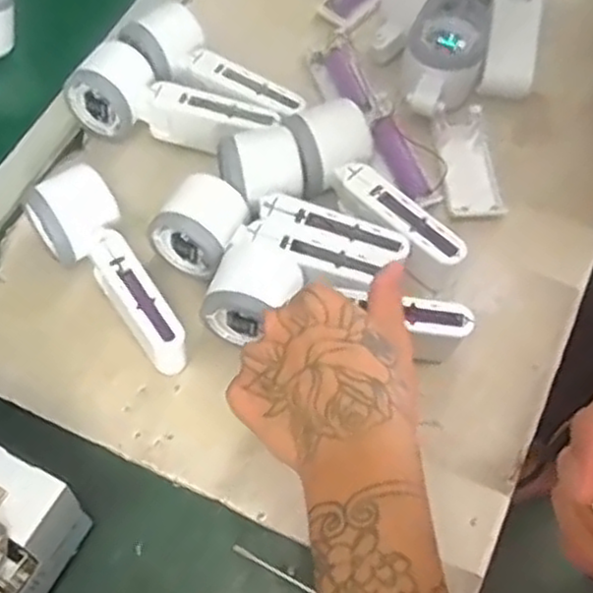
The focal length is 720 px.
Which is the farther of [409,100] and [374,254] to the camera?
[409,100]

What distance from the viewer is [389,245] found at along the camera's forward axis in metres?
0.498

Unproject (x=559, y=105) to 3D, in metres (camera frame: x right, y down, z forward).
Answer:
(0.207, -0.150, 0.627)

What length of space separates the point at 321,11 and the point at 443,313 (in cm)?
34.3

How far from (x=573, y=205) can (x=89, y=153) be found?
37.8 centimetres

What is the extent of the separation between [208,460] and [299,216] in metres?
0.177

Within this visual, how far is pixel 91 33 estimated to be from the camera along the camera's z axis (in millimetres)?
2135

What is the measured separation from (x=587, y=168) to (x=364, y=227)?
0.204 meters

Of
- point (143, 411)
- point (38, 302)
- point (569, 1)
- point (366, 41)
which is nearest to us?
point (143, 411)

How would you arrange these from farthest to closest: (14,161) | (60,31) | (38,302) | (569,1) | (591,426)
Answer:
(60,31) → (569,1) → (14,161) → (38,302) → (591,426)

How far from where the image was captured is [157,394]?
1.560 ft

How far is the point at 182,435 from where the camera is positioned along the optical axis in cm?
46.2

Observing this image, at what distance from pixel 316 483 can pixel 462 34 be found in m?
0.398

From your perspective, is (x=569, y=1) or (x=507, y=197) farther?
(x=569, y=1)

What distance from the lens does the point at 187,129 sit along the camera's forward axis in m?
0.572

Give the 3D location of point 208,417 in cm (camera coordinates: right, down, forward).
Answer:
(-5.8, 8.0, 46.8)

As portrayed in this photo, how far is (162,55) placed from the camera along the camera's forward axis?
0.590 meters

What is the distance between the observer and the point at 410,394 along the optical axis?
380 mm

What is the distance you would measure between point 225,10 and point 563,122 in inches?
12.48

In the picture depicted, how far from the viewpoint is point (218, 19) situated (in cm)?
70.5

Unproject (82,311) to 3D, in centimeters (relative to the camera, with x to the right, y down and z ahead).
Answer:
(-15.5, 1.1, 51.2)

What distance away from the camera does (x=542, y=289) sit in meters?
0.532

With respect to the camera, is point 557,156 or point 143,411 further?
point 557,156
